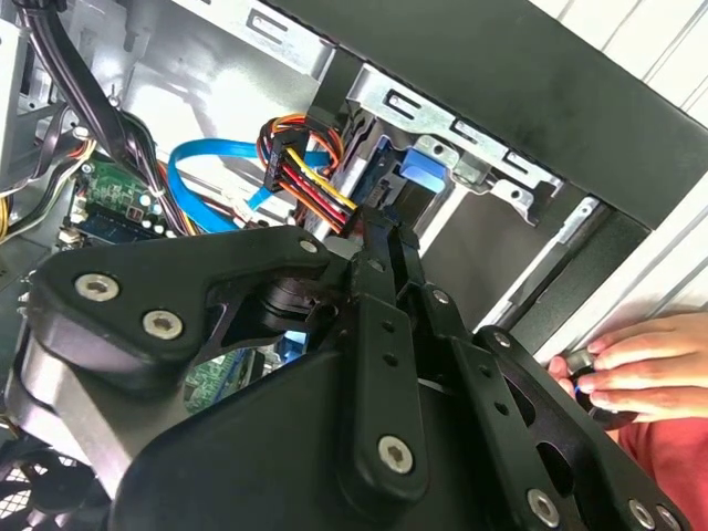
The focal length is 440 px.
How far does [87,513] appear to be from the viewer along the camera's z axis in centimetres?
33.1

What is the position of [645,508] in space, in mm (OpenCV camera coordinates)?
(53, 44, 78)

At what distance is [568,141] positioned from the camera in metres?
0.14

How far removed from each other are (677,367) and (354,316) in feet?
1.26

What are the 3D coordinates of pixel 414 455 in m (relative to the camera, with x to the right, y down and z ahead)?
(0.009, 0.028, 0.064)

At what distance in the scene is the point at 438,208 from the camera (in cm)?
17.6

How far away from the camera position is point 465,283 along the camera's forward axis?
25.0cm

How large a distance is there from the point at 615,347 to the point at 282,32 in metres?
0.39

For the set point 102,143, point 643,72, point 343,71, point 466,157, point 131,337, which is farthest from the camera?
point 643,72

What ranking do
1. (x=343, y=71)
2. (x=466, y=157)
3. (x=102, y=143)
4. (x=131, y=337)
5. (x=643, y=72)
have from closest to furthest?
1. (x=131, y=337)
2. (x=343, y=71)
3. (x=466, y=157)
4. (x=102, y=143)
5. (x=643, y=72)

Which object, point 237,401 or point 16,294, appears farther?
point 16,294

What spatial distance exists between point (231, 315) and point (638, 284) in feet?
1.32

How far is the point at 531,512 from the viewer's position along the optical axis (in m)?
0.06

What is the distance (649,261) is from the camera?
373 millimetres

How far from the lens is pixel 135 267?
77 mm

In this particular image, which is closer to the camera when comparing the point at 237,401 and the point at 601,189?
the point at 237,401

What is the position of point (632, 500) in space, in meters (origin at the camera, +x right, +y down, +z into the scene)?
(0.050, 0.043, 0.078)

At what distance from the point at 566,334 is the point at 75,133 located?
0.42m

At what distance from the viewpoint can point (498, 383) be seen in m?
0.09

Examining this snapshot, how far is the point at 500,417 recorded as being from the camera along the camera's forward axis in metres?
0.08

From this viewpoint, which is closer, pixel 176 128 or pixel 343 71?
pixel 343 71

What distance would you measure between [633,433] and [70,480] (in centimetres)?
66.9

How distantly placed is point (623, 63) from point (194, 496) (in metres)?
0.36
